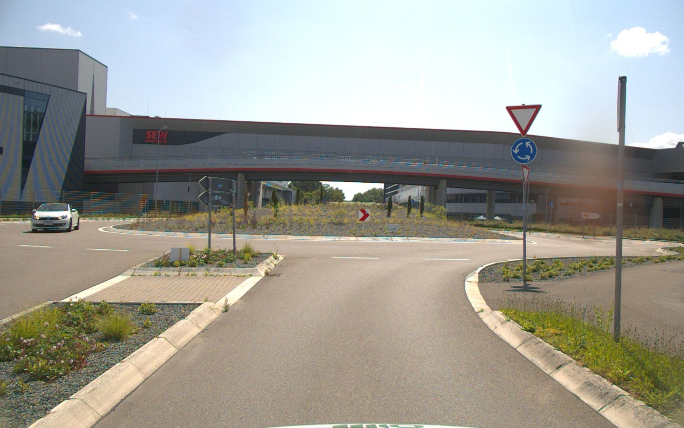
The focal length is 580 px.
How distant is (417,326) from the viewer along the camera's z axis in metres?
7.61

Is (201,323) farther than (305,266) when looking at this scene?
No

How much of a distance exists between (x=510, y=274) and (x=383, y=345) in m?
7.19

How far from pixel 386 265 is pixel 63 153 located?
6129 centimetres

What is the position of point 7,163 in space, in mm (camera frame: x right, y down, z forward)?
(-35554, -4676, 60148)

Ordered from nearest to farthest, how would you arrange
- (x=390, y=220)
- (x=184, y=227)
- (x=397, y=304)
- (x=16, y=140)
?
(x=397, y=304), (x=184, y=227), (x=390, y=220), (x=16, y=140)

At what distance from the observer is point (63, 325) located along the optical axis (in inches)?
252

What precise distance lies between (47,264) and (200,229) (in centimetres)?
1378

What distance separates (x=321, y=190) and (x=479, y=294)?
3568 cm

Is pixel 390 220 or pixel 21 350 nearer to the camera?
pixel 21 350

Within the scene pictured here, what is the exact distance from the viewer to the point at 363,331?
23.4 feet

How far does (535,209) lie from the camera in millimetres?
58221

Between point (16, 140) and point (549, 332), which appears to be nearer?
point (549, 332)

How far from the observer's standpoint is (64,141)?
216 feet

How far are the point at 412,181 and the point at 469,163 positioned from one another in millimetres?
7295

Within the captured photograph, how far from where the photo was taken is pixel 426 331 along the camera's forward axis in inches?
287

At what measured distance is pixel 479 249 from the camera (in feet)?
72.8

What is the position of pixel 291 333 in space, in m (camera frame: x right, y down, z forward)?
(-0.69, 1.44, 7.07)

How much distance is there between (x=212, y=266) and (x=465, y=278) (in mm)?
5804

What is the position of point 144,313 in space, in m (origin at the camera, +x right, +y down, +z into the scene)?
(-2.72, 1.31, 7.69)

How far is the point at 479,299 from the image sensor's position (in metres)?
10.0

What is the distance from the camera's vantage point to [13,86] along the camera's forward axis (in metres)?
60.6

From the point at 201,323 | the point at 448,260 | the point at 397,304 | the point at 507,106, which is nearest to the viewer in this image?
the point at 201,323
